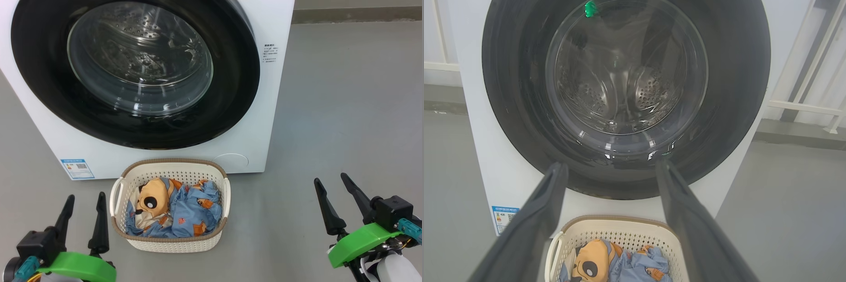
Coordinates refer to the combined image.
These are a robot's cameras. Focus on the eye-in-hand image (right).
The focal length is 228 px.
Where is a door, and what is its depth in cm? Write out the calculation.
Location: (737, 81)
Endpoints: (485, 83), (766, 83)
Size in pixels = 766 - 485 = 281 px
Actual size ≈ 46.5 cm
Depth = focal length · actual size / size in pixels = 228 · 46.5 / 281 = 37.7 cm
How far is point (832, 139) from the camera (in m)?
1.280
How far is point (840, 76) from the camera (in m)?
1.236
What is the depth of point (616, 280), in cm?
49.6
